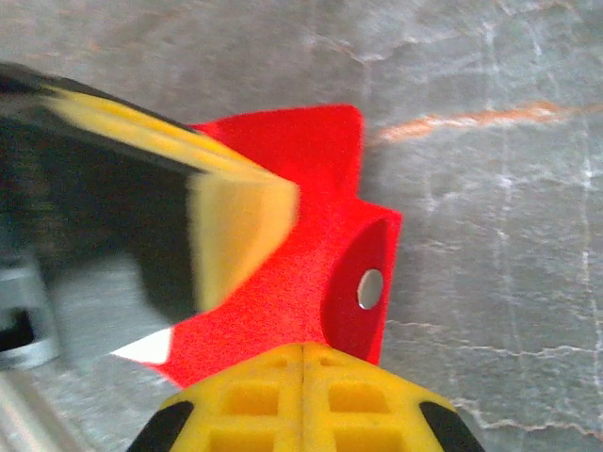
From where the picture was taken, the surface at (92, 343) is about 3.3 inches away.
The surface at (178, 229) and the surface at (383, 120) are 3.1 inches apart.
The surface at (128, 71) lies at roughly 7.7 inches from the camera.
Along the camera's viewing axis, the surface at (509, 301) is 3.9 inches out.
The z-distance from the camera to the surface at (382, 375) is 2.8 inches.
The camera depth at the surface at (178, 229) is 3.1 inches.
